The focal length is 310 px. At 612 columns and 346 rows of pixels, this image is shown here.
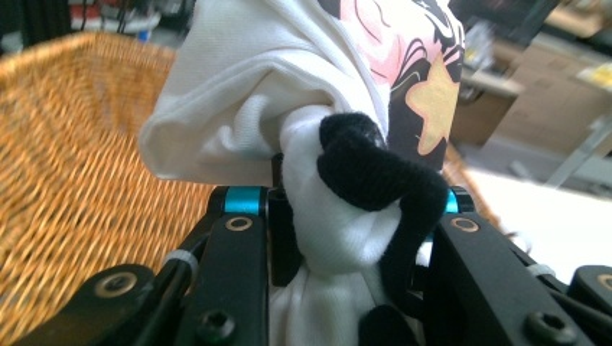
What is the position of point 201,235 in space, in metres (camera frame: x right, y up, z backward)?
(-0.026, -0.016, -0.077)

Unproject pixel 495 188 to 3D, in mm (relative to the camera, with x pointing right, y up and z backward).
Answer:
(290, -23, -477)

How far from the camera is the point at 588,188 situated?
1.84 metres

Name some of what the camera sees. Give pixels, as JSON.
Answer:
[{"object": "garment", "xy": [289, 94]}, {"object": "basket wall", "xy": [72, 144]}]

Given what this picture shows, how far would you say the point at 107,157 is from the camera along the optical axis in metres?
0.33

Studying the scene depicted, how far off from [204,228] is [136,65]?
33.1 cm

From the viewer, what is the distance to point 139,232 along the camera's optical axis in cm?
26.8

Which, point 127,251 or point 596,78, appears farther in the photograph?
point 596,78

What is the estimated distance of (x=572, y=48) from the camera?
2349 mm

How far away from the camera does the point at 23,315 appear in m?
0.20

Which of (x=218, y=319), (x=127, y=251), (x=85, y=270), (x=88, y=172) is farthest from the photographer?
(x=88, y=172)

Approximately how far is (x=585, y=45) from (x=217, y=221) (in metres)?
3.28

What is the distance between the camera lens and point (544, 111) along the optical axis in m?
2.61

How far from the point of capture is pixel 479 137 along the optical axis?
239.4 centimetres

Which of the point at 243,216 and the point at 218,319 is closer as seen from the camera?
the point at 218,319

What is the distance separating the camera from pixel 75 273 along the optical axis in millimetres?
225

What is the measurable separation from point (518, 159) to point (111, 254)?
10.023ft

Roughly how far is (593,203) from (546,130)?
2.74 m
